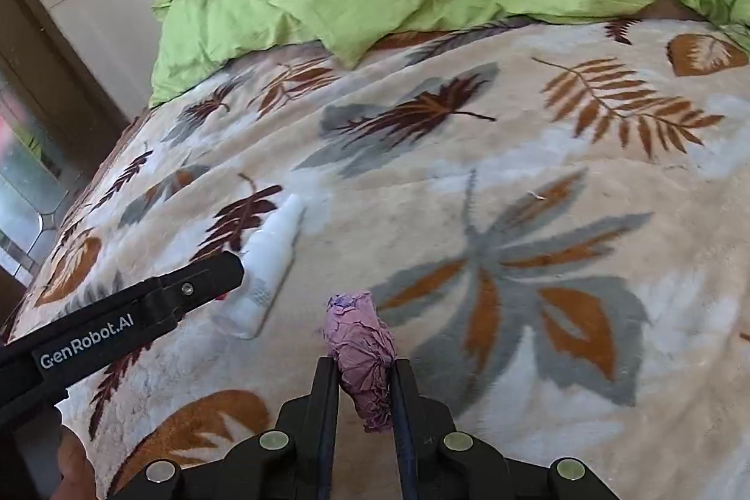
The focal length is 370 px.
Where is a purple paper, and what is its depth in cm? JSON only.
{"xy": [357, 337], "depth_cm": 11.7}
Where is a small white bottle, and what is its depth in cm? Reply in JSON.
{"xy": [266, 258], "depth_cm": 22.2}
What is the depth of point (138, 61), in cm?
84.6
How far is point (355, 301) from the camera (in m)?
0.127
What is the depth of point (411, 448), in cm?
7.5
